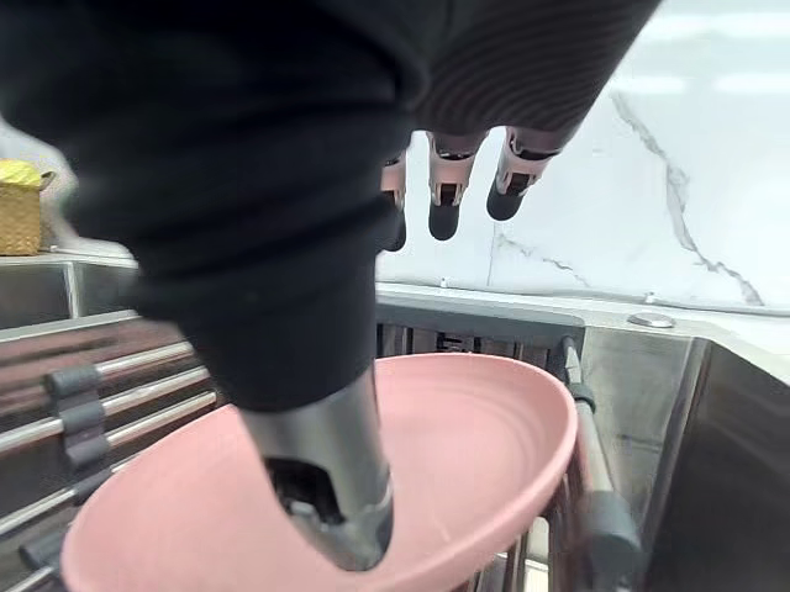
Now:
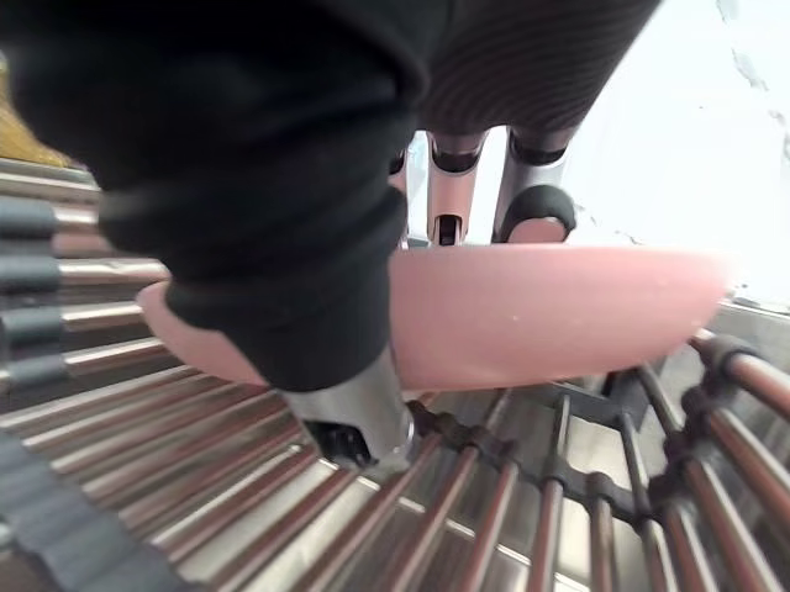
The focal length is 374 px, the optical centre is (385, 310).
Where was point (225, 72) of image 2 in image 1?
on the gripper
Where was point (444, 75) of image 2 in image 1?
on the gripper
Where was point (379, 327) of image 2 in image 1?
on the gripper
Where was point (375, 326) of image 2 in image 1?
on the gripper
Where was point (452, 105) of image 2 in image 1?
on the gripper
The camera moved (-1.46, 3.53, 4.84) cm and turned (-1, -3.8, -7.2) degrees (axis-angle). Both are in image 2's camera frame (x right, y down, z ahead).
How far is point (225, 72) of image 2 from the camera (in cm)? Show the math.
In image 1: it moves with the camera, so can't triangulate
Estimated depth: about 3.6 cm
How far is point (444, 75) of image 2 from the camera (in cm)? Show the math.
In image 1: it moves with the camera, so can't triangulate
Estimated depth: about 7.1 cm
